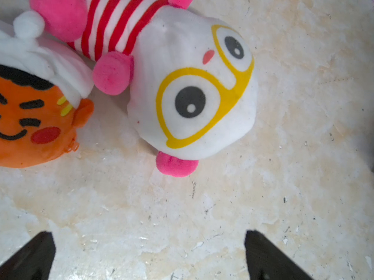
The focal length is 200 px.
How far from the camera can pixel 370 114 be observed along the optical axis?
0.38m

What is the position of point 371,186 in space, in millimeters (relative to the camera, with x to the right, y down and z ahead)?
(274, 64, 363)

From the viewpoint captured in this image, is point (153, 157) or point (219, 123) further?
point (153, 157)

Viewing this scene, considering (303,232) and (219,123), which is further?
(303,232)

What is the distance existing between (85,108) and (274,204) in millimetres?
245

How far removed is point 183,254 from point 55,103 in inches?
7.24

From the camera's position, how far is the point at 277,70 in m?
0.29

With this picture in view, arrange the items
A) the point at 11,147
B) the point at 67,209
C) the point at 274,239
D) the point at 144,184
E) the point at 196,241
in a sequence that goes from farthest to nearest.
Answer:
the point at 274,239 → the point at 196,241 → the point at 144,184 → the point at 67,209 → the point at 11,147

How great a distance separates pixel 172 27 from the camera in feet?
0.46

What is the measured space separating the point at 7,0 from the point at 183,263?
0.956 feet

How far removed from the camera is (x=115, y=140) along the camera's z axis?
19.0cm

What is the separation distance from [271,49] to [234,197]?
0.19 meters

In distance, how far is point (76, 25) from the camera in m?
0.13

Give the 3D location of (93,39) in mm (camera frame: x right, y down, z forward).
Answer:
(-71, -72, 141)

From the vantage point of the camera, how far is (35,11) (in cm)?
10.6

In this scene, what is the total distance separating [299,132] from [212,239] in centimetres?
18.1

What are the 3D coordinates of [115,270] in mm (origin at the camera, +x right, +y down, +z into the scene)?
(-68, 113, 185)

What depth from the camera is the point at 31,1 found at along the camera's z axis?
0.10 metres

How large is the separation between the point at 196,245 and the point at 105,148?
0.14 meters

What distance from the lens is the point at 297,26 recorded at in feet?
1.04

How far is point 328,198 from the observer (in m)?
0.32

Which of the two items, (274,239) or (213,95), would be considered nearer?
(213,95)

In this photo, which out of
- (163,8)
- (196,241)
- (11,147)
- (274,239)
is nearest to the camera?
(11,147)
